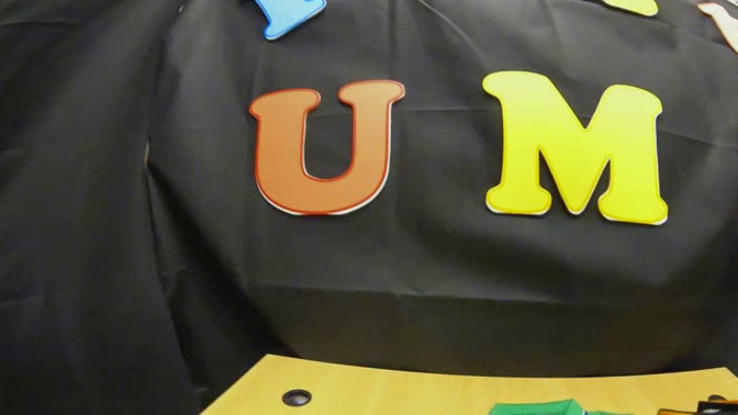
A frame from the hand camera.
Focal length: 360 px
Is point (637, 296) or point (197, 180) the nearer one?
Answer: point (637, 296)
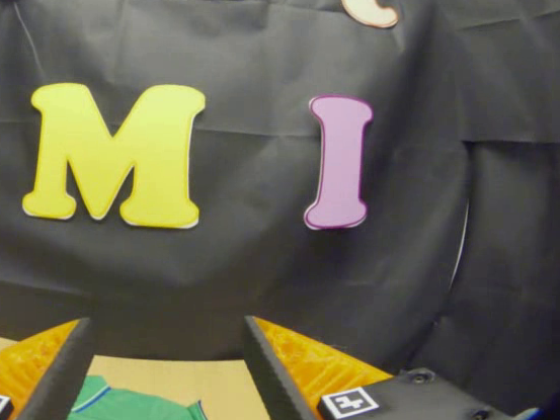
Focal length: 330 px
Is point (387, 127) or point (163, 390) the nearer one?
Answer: point (163, 390)
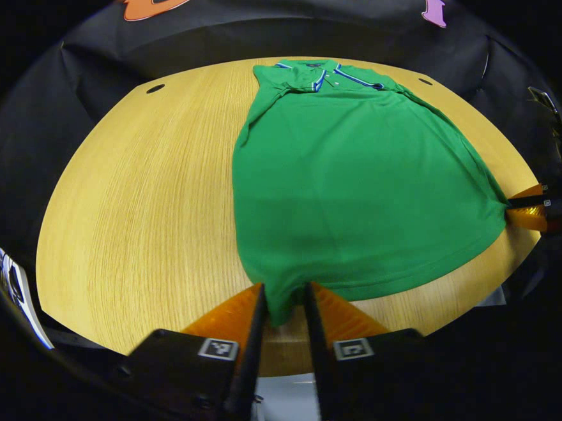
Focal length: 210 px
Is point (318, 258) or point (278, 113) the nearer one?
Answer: point (318, 258)
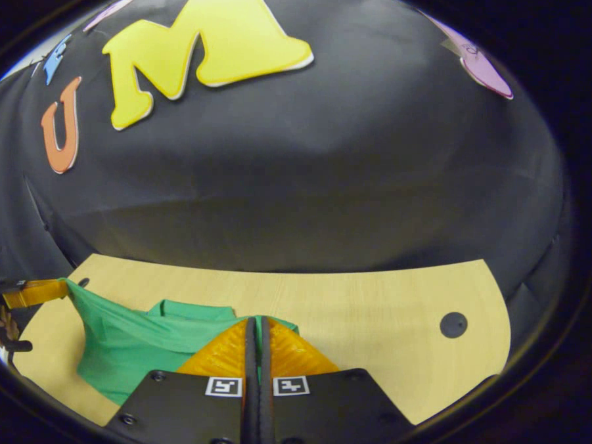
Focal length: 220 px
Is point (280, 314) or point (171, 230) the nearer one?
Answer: point (280, 314)
